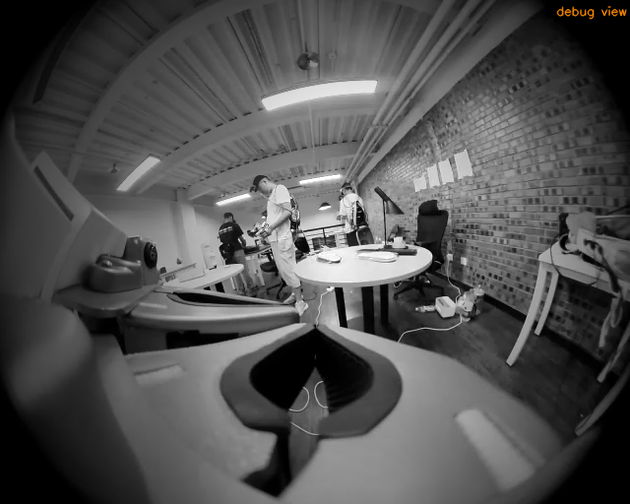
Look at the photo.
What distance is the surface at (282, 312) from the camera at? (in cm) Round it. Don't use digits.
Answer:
ten centimetres
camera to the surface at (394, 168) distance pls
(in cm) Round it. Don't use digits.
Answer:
two hundred seventy-two centimetres
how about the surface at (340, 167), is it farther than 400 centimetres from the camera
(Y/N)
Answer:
Y
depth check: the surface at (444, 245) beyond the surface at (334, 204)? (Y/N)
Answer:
N
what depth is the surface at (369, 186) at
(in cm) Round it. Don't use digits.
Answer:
four hundred thirty-four centimetres
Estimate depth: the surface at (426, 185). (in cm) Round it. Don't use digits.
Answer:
one hundred eighty-nine centimetres
